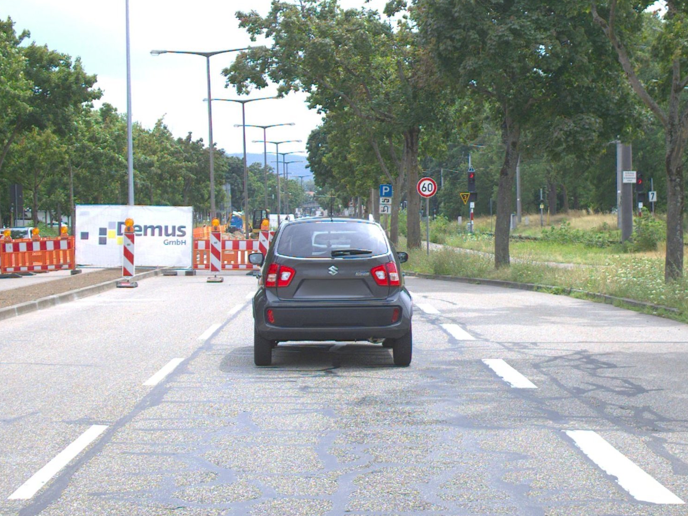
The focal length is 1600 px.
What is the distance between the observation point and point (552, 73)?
42.9 m

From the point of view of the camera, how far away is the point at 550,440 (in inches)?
440

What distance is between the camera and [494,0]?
39.7 meters

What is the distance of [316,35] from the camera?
51036mm

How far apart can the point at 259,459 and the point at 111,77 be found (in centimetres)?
6303

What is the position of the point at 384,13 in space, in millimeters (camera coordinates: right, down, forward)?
(1324, -7807, 51235)

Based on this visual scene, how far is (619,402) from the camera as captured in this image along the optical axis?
13.7 metres

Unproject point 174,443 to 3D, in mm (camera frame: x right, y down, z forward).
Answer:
(-1160, 1259, 10971)

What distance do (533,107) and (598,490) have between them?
32.5m

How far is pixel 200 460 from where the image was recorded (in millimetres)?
10136

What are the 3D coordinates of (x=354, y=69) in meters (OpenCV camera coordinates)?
(0.35, -6.31, 53.71)

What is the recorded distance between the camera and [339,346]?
16.3m

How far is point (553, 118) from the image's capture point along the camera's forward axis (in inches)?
1568

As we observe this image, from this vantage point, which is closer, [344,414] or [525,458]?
[525,458]

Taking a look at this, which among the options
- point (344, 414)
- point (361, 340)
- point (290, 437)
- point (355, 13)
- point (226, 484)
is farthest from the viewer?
point (355, 13)

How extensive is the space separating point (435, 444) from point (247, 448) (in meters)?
1.30

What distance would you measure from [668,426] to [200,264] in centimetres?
3541

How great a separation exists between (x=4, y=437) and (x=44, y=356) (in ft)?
22.5

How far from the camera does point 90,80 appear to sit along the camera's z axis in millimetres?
69141

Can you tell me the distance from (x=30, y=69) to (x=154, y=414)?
169 feet

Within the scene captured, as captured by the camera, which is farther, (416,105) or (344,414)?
(416,105)

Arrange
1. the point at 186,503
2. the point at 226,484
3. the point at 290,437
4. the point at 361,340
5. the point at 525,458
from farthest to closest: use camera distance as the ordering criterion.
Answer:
the point at 361,340
the point at 290,437
the point at 525,458
the point at 226,484
the point at 186,503
